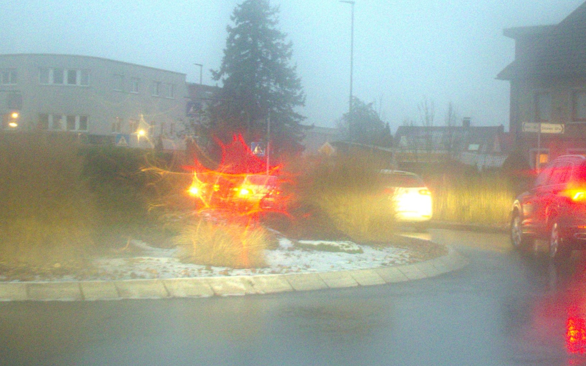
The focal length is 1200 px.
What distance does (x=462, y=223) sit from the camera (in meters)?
33.2

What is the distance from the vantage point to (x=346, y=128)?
171 ft

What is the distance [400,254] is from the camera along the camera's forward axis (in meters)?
15.9

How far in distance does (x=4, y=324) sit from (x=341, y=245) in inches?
185

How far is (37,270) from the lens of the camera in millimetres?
12146

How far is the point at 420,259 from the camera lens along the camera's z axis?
1556 centimetres

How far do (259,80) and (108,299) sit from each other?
65715mm

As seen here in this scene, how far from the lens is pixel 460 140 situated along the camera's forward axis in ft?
150

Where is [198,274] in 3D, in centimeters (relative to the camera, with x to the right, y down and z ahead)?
(-100, 95, 1267)

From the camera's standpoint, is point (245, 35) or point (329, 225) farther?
point (245, 35)

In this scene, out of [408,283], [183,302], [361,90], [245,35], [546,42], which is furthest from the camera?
[245,35]

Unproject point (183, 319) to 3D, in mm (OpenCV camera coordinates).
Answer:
(-1093, 1353, 12002)

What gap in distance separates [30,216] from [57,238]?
359 millimetres

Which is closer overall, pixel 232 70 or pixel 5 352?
pixel 5 352

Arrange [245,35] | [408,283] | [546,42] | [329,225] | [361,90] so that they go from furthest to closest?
[245,35] → [546,42] → [361,90] → [329,225] → [408,283]

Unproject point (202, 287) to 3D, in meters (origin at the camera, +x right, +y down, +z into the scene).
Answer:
(-0.91, 1.05, 12.16)

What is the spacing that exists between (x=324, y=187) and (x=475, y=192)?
53.1 ft

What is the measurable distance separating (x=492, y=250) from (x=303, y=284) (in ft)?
67.2

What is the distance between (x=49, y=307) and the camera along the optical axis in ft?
37.3

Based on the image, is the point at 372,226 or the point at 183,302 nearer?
the point at 183,302

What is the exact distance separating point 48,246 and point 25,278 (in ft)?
2.06

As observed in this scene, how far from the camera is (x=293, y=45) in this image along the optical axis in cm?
7754

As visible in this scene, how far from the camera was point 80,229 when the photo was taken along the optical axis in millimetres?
12570
